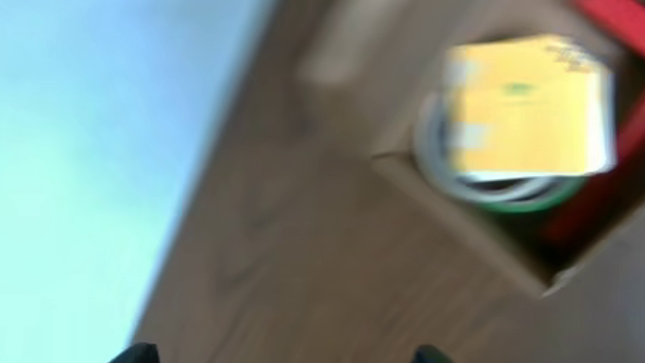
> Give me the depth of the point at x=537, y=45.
About 30.1 centimeters.
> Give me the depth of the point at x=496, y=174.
About 31.2 centimeters.
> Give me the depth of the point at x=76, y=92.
About 39.1 centimeters.
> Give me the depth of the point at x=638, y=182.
About 35.1 centimeters.
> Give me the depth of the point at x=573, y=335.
About 37.7 centimeters.
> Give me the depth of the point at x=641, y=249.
About 35.7 centimeters.
